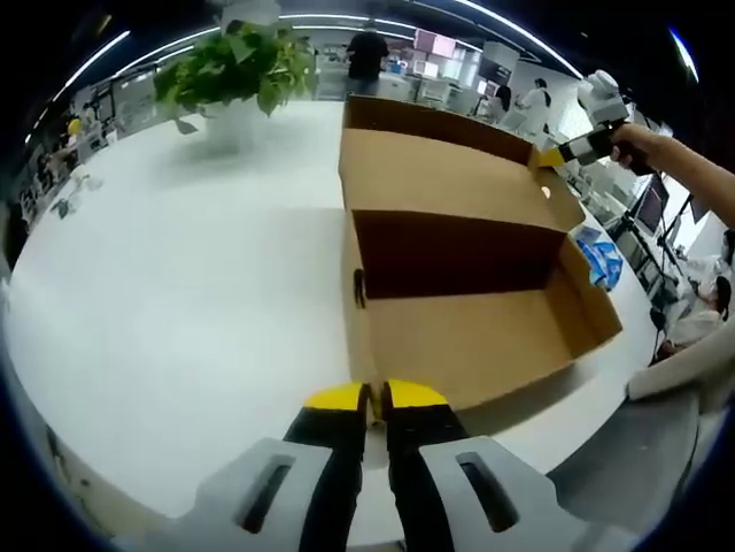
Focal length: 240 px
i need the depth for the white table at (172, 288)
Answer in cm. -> 20.4
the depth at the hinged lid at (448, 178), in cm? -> 23.0
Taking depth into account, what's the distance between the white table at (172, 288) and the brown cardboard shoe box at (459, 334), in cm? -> 31.2
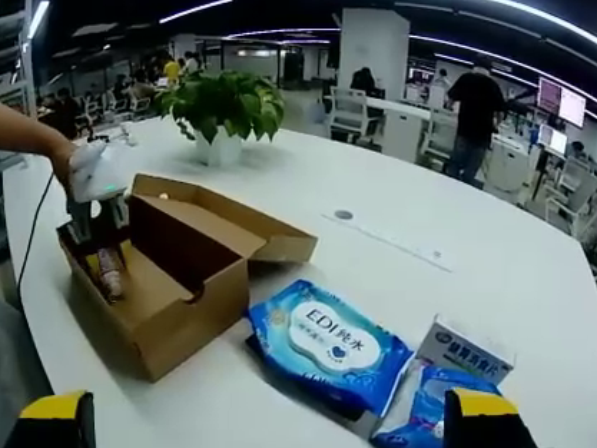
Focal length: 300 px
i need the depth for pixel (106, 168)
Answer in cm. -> 31.1
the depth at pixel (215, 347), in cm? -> 32.2
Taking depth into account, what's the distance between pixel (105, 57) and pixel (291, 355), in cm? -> 702.1
